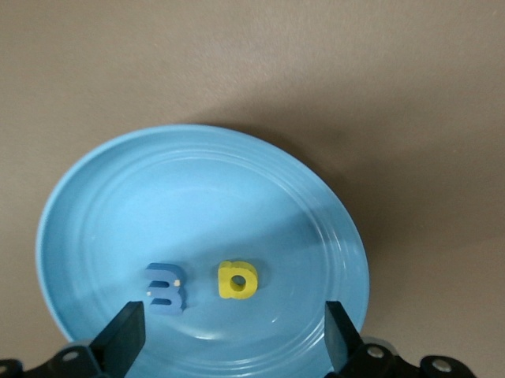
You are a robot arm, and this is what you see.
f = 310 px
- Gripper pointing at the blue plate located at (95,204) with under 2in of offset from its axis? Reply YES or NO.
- NO
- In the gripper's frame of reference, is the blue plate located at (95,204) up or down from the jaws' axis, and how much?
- up by 53mm
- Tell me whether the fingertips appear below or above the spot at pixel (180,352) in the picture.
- above
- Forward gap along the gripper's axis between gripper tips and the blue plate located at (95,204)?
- around 23mm
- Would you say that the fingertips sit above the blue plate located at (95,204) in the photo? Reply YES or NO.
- NO
